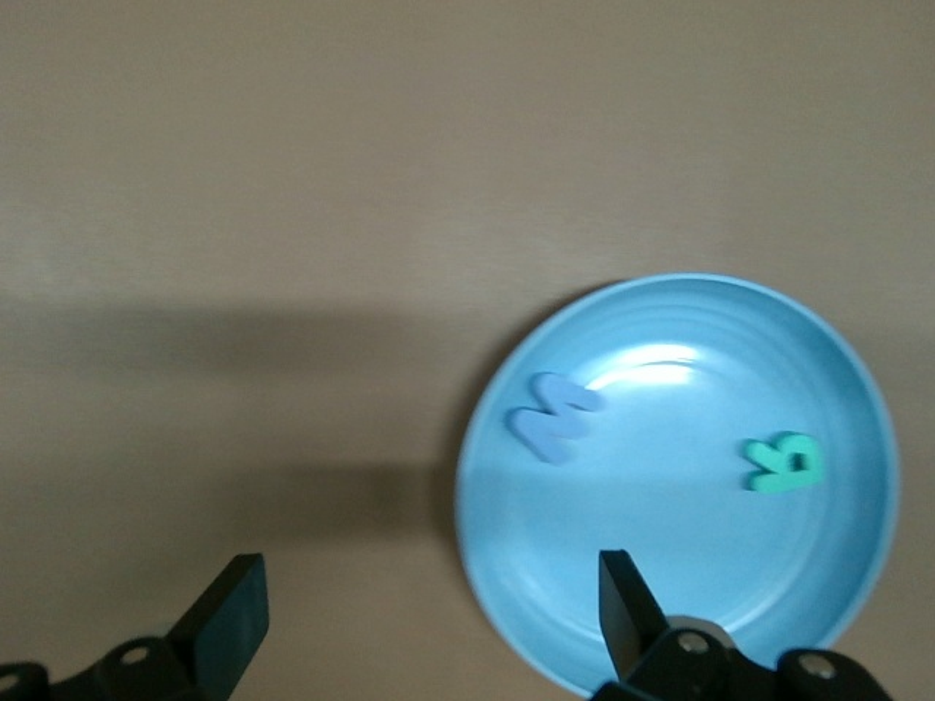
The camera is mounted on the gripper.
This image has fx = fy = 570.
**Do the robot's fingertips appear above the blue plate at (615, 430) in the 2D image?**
No.

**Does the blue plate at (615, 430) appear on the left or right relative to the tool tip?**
For the blue plate at (615, 430), it's right.

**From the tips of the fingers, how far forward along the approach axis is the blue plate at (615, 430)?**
Estimated 10.1 cm.

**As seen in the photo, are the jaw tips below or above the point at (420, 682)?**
In the photo, the jaw tips are above the point at (420, 682).

